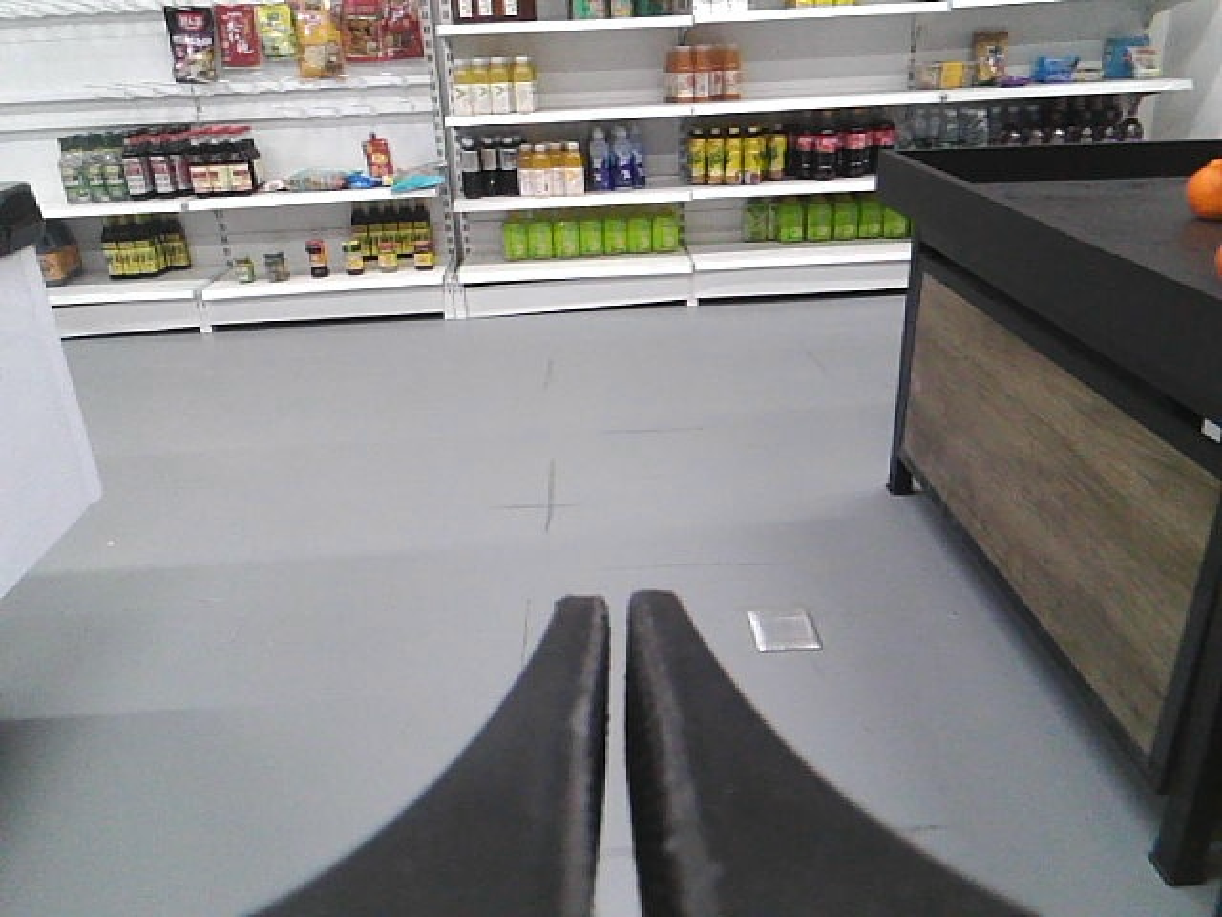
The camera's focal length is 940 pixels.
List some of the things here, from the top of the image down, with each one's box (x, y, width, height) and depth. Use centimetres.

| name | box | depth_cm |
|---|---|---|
| orange bottle | [720, 44, 23, 55] | 353.8 |
| orange fruit | [1186, 159, 36, 61] | 150.9 |
| white metal shelf | [689, 176, 187, 25] | 355.9 |
| white metal shelf | [453, 178, 238, 36] | 360.2 |
| green bottle | [832, 195, 27, 46] | 374.3 |
| green bottle | [806, 197, 26, 46] | 374.7 |
| green bottle | [777, 199, 29, 44] | 373.6 |
| white metal shelf | [687, 239, 224, 34] | 369.8 |
| small glass jar | [342, 239, 23, 36] | 362.1 |
| small glass jar | [306, 239, 24, 40] | 361.2 |
| small glass jar | [378, 241, 21, 32] | 365.6 |
| small glass jar | [263, 252, 27, 31] | 358.7 |
| white metal shelf | [456, 252, 237, 33] | 368.4 |
| small glass jar | [233, 256, 23, 27] | 361.9 |
| white metal shelf | [200, 262, 247, 42] | 360.3 |

